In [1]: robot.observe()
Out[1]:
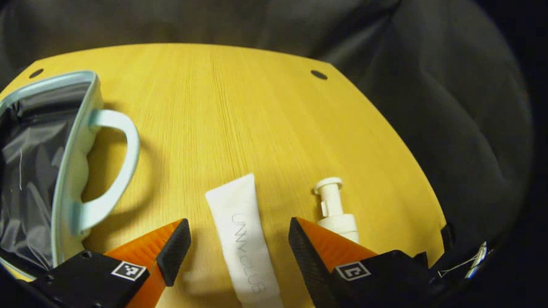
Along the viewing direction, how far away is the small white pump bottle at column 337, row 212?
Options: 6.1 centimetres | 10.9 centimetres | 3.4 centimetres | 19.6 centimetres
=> 19.6 centimetres
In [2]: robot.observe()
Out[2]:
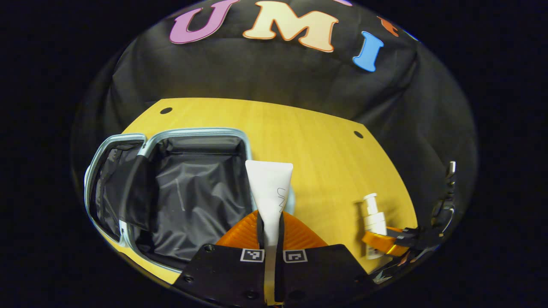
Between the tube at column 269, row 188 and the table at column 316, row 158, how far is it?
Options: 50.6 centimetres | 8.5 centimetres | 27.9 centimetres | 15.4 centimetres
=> 27.9 centimetres
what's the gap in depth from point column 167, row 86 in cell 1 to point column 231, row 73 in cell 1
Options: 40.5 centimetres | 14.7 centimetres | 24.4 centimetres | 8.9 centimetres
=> 8.9 centimetres
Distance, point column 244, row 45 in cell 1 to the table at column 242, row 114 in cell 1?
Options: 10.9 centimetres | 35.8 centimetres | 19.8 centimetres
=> 35.8 centimetres
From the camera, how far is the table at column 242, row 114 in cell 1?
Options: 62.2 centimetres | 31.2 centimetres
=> 31.2 centimetres
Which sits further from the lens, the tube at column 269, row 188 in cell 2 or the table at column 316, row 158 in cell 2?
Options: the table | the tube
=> the table
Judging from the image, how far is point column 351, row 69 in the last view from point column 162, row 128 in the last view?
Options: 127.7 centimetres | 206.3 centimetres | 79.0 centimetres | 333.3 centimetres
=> 79.0 centimetres
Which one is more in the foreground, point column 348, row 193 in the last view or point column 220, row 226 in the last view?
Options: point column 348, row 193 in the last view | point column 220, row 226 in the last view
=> point column 220, row 226 in the last view
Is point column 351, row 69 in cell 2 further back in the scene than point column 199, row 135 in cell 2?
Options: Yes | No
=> Yes
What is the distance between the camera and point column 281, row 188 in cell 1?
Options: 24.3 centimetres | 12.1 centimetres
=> 24.3 centimetres
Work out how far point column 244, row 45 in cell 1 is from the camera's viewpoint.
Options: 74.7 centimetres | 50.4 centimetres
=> 50.4 centimetres
